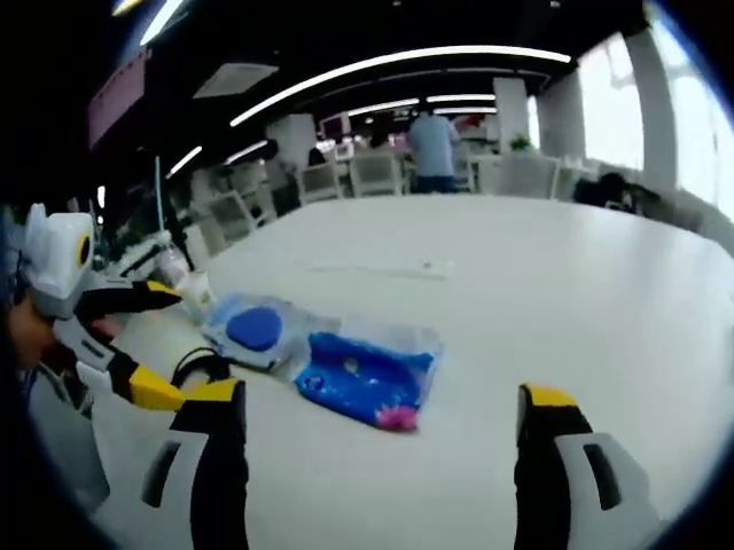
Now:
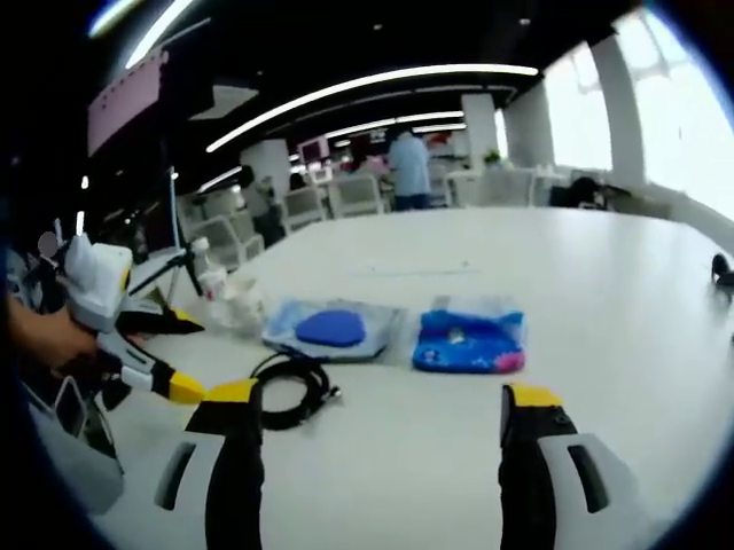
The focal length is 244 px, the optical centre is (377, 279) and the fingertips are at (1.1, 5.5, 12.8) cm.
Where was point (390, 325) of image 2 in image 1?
[299, 336]
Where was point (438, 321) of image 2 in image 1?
[329, 346]
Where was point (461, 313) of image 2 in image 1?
[360, 341]
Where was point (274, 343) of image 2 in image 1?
[207, 335]
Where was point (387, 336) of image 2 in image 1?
[293, 346]
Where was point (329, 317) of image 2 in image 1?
[254, 317]
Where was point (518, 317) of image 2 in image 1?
[427, 361]
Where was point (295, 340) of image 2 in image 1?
[223, 336]
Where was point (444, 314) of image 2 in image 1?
[334, 340]
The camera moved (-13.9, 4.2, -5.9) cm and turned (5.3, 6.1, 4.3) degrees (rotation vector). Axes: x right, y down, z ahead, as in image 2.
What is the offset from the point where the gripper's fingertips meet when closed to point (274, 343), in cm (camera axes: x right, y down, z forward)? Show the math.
Match in image 1: (207, 335)
Lens distortion: too large to triangulate
Estimated depth ~ 33.0 cm
Right of the camera ~ -15.3 cm
Down from the camera ~ 9.5 cm
Offset = (right, down, depth) - fingertips = (-15.3, 9.5, 33.0) - (1.1, 5.5, 12.8) = (-16.4, 4.0, 20.2) cm
Would the fingertips close on that exact spot? no
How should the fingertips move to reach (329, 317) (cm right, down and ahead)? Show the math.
Match in image 1: (254, 317)
Lens distortion: too large to triangulate
Estimated depth ~ 36.5 cm
Right of the camera ~ -7.3 cm
Down from the camera ~ 6.0 cm
Offset = (right, down, depth) - fingertips = (-7.3, 6.0, 36.5) - (1.1, 5.5, 12.8) = (-8.4, 0.5, 23.7) cm
Would the fingertips close on that exact spot? no
